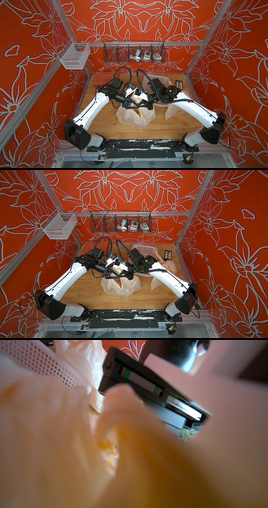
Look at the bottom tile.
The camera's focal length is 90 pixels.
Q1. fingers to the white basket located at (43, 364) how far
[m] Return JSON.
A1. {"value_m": 0.433}

